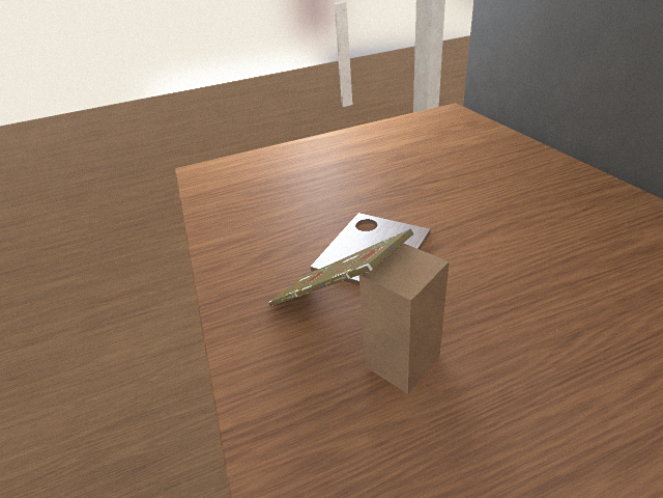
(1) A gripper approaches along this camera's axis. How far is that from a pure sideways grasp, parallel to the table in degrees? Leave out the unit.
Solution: 37
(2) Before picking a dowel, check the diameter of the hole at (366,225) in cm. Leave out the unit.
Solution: 3.6
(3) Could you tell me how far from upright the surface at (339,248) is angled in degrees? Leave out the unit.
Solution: 90
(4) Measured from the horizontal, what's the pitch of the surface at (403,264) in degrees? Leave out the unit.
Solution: 0
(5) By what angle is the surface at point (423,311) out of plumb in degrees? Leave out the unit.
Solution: 0
